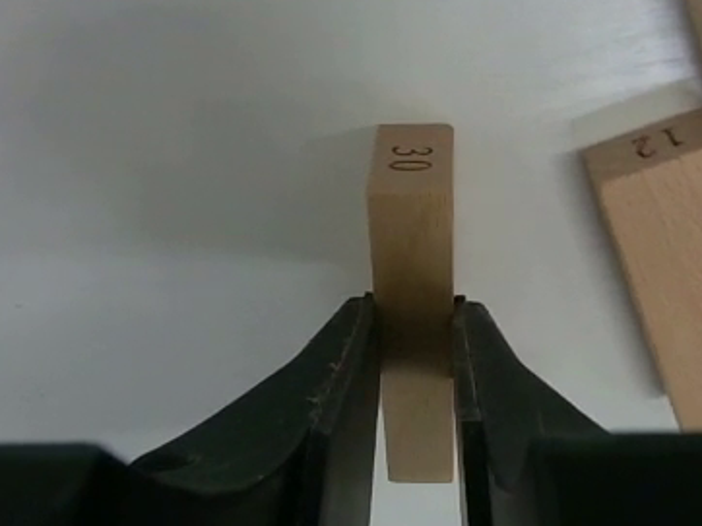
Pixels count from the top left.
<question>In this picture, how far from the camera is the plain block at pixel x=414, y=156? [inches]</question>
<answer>Close to 5 in.</answer>
